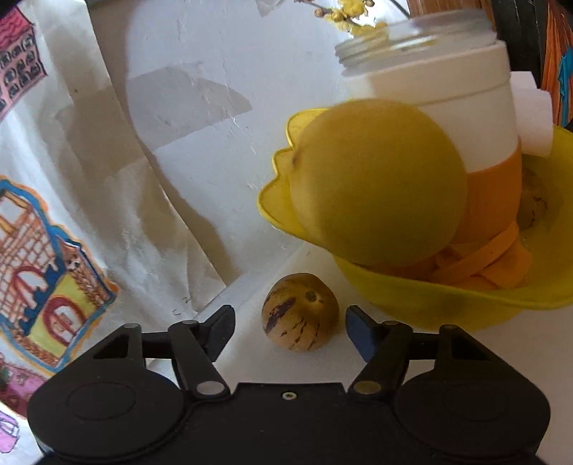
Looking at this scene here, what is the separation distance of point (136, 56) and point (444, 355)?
189mm

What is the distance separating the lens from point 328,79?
187mm

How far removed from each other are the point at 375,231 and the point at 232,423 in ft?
0.182

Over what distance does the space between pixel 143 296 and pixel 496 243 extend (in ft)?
0.661

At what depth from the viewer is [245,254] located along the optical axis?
0.204 metres

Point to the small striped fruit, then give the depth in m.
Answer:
(300, 312), 0.150 m

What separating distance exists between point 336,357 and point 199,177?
0.143 meters

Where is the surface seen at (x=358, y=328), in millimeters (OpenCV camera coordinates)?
(30, 35, 109)

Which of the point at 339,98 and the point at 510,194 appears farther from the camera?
the point at 339,98

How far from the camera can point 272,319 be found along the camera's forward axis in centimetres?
15.3

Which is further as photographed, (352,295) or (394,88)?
(352,295)

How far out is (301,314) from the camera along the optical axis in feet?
0.489

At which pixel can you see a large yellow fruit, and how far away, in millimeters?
[376, 182], 58 millimeters

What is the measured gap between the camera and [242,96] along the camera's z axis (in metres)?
0.154

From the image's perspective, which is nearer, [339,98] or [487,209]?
[487,209]

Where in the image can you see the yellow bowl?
(412,300)

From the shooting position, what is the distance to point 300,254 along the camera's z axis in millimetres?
227

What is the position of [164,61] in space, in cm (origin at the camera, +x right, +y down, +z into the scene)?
(-7.0, -10.4, 11.1)

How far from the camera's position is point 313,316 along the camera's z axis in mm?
150

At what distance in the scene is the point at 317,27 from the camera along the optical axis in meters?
0.150
